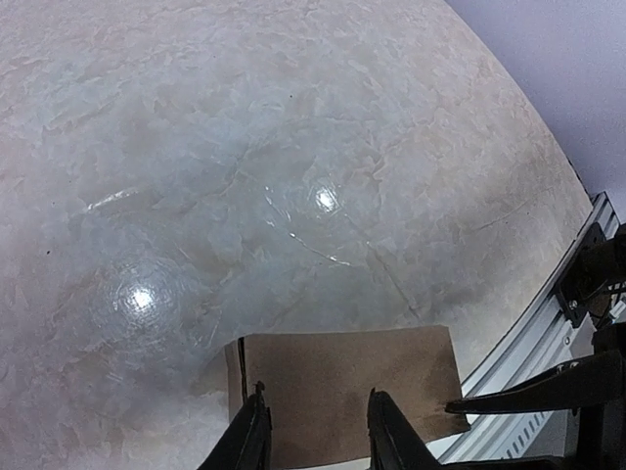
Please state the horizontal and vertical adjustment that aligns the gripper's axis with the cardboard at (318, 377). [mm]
To line the gripper up with the cardboard at (318, 377) in its own frame, it should move 1 millimeter right and 28 millimeters down.

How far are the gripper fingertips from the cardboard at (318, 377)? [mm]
The straight-line distance between the gripper tips and the cardboard at (318, 377) is 46 millimeters.

